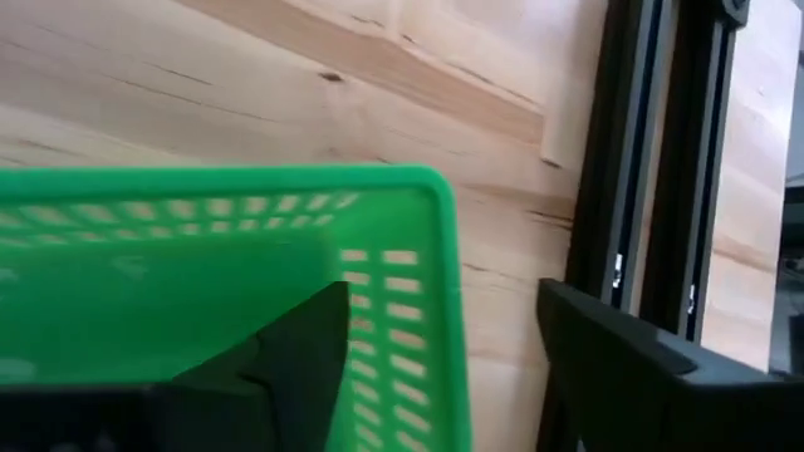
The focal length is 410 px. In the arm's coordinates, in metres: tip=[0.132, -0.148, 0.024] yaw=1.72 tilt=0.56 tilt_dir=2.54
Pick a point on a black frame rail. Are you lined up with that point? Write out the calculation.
Black frame rail: pixel (665, 176)
Where the gripper would land: (448, 297)
Offset right in the image ≈ 0.163 m
Offset up in the image ≈ 0.052 m
Image right, in the arm's axes = (cos(yaw), sin(yaw)) = (cos(1.72), sin(1.72)) = (-0.149, 0.989)
Image up, in the arm's axes = (-sin(yaw), cos(yaw)) = (-0.989, -0.149)
Move = offset right × image right + offset up × image up = 0.163 × (-0.149, 0.989) + 0.052 × (-0.989, -0.149) = (-0.076, 0.153) m
Target = tip + move = (0.132, -0.148) + (-0.076, 0.153) = (0.056, 0.005) m
Length of the move = √((-0.076)² + 0.153²) = 0.171 m
Lined up (within 0.02 m)? 0.171 ≥ 0.02, so no
